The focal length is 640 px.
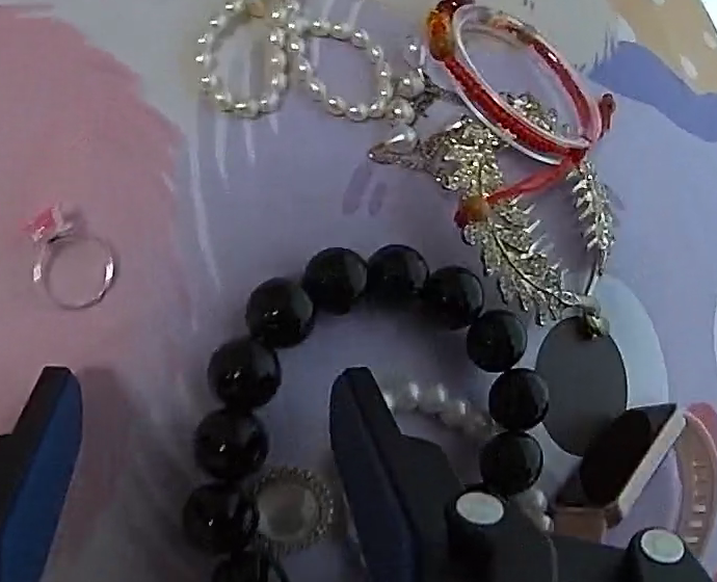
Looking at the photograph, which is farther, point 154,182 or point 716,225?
point 716,225

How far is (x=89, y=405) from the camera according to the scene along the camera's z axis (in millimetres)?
123

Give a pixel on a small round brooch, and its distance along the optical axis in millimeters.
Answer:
[290, 506], 133 millimeters

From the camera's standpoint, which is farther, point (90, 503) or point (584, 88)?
point (584, 88)

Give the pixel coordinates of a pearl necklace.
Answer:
[285, 19]

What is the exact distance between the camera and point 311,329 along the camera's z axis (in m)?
0.14

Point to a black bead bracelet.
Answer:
(281, 312)

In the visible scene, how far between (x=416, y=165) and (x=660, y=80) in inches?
5.90

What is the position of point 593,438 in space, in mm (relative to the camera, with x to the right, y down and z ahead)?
(71, 44, 178)

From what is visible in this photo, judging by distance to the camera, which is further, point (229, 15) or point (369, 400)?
point (229, 15)

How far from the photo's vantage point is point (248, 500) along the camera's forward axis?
124 mm

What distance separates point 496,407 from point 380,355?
3.2 centimetres

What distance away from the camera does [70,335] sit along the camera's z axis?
12.4cm

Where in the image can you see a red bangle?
(507, 81)

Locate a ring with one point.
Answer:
[76,264]

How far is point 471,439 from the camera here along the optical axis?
0.523ft

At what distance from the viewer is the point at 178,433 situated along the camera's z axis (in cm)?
12.9

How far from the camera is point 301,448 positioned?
140mm

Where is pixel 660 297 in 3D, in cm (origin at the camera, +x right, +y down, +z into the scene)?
(10.7, 0.5, 20.7)

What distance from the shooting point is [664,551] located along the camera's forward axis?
0.08 m

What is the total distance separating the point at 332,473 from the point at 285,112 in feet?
0.30

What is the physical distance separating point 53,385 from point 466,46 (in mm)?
162
